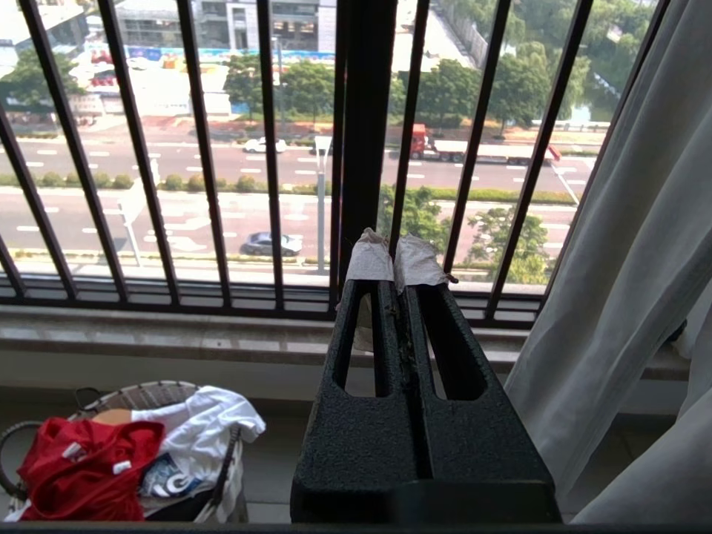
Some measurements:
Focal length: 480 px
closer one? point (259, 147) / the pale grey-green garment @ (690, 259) pale grey-green garment @ (690, 259)
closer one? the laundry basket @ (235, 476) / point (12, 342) laundry basket @ (235, 476)
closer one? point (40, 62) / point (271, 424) point (40, 62)
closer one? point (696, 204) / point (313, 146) point (696, 204)
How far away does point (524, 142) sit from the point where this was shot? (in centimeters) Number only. 93
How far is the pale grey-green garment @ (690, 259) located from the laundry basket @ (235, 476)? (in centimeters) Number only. 76
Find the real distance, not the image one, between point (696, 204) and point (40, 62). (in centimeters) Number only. 98
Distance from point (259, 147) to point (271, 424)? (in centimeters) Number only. 74
